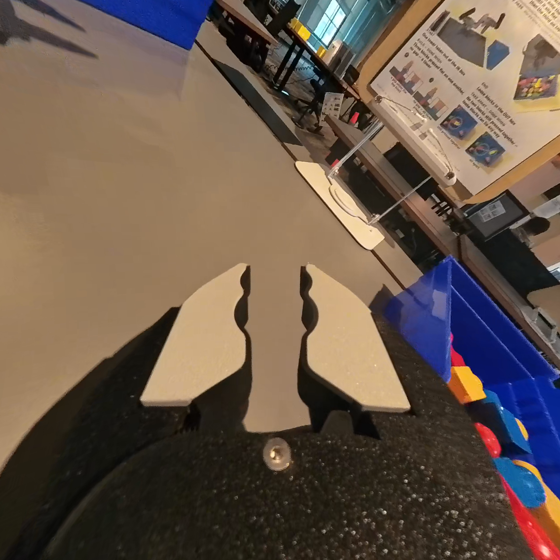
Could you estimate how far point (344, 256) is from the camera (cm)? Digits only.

39.1

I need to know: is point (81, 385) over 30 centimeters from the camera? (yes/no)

No

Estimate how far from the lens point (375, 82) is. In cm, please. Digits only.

46.7

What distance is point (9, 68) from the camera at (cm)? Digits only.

20.3

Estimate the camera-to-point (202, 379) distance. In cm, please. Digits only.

6.6

